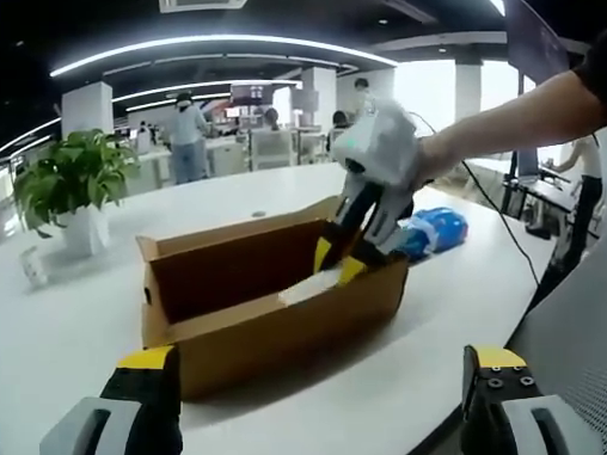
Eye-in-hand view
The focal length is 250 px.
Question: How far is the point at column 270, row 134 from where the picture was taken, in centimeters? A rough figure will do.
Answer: I'd say 294 centimeters.

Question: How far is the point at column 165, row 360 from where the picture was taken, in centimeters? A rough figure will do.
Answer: I'd say 8 centimeters.

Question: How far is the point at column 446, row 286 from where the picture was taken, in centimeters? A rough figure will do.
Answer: I'd say 36 centimeters.

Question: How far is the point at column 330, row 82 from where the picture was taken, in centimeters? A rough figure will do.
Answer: I'd say 615 centimeters.

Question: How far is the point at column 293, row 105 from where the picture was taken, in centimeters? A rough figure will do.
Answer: I'd say 375 centimeters.

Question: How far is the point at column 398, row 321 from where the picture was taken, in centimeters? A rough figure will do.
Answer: I'd say 30 centimeters.

